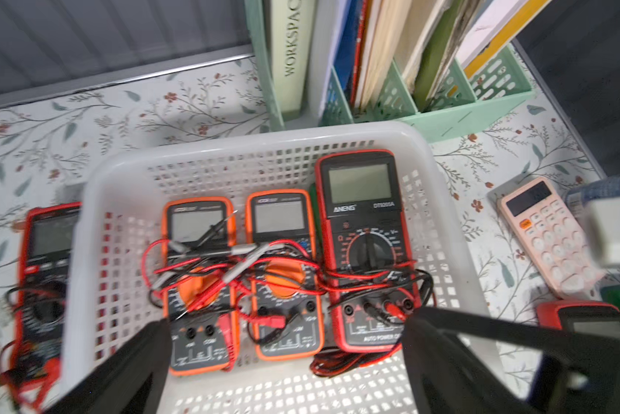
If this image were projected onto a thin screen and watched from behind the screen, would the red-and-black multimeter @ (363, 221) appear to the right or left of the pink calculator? Right.
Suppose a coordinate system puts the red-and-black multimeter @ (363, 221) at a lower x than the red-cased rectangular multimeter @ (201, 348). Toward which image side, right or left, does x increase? Left.
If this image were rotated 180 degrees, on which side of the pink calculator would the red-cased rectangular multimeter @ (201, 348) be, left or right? Right.
